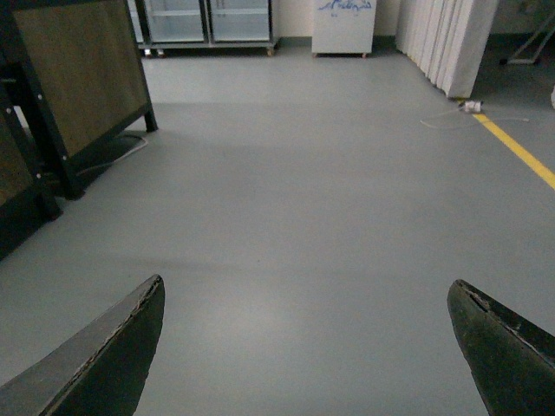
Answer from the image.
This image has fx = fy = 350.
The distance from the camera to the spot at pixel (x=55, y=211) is 107.2 centimeters.
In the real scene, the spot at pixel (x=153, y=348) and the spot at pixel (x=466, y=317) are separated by 8.3 centimeters, point to point.
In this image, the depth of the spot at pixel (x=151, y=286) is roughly 9.0 centimeters.
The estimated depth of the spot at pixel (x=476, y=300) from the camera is 8.7 centimeters.
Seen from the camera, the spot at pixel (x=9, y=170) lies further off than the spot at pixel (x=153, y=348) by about 83.0 centimeters.
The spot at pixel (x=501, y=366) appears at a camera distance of 7.8 centimeters.
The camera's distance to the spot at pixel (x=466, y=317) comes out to 9.0 centimeters.
